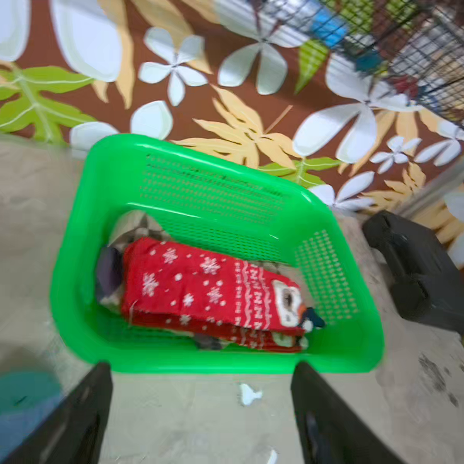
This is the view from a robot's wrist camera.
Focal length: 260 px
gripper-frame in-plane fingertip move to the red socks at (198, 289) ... Left by 0.8 centimetres, down by 10.4 centimetres
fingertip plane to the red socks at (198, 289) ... 17.3 centimetres
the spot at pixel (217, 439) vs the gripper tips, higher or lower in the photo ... Lower
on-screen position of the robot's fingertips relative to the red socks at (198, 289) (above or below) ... Below
